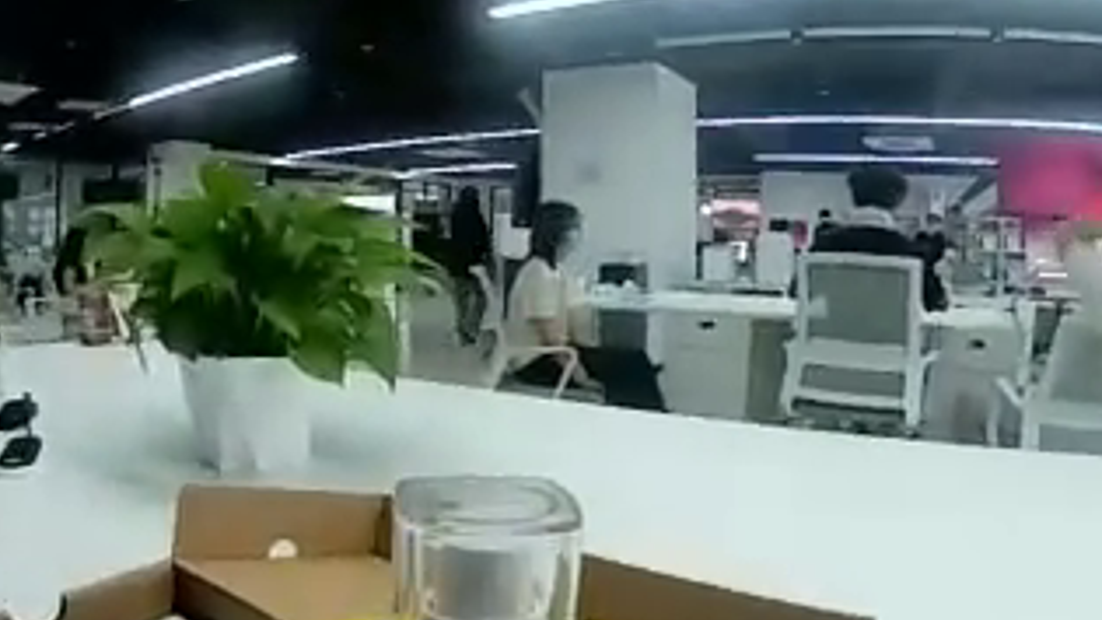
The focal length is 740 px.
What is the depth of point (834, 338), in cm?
228.5
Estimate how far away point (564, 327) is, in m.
3.145
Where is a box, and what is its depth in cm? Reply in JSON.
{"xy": [267, 562], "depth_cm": 36.9}
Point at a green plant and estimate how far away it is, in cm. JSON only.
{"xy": [243, 271], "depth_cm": 72.2}
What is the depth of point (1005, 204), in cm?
250.7
